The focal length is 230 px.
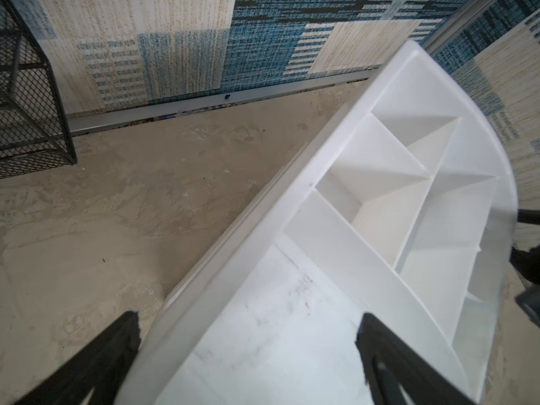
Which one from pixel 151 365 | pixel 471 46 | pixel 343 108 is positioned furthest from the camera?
pixel 471 46

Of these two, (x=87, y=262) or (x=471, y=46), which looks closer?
(x=87, y=262)

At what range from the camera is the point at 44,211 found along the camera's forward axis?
266mm

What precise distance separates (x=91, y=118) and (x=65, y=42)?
0.111m

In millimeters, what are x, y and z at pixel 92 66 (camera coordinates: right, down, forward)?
(-228, -164, 268)

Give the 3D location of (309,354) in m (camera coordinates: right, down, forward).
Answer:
(0.026, 0.094, 0.155)

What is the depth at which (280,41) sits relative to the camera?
382 mm

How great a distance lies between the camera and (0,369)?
0.220m

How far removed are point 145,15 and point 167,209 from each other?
22.6cm

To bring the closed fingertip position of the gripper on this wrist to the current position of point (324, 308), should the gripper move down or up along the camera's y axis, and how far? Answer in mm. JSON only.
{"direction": "down", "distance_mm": 21}

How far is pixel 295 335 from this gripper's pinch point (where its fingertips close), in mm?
71

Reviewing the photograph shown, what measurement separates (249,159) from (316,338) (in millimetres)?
284

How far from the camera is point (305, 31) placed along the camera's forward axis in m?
0.389

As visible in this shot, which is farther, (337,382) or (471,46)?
(471,46)

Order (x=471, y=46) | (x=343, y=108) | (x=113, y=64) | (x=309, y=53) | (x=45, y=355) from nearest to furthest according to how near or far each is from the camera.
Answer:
(x=343, y=108)
(x=45, y=355)
(x=113, y=64)
(x=309, y=53)
(x=471, y=46)

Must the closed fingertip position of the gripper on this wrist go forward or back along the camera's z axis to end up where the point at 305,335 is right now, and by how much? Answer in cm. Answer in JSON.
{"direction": "forward", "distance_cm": 6.0}

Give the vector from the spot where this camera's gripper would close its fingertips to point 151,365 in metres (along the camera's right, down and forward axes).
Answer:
(-0.029, -0.001, -0.028)

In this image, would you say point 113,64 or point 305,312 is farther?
point 113,64

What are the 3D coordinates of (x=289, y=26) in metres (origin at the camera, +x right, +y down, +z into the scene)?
(0.029, -0.266, 0.363)

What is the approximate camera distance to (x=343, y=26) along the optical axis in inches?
16.67

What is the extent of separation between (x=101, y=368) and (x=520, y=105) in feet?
2.559

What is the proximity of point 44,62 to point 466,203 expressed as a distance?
42.7cm

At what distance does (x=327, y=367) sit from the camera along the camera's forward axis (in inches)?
6.15

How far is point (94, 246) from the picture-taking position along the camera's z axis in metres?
0.277

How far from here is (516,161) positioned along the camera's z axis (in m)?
0.554

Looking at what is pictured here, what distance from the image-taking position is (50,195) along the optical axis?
272mm

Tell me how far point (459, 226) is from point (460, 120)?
80mm
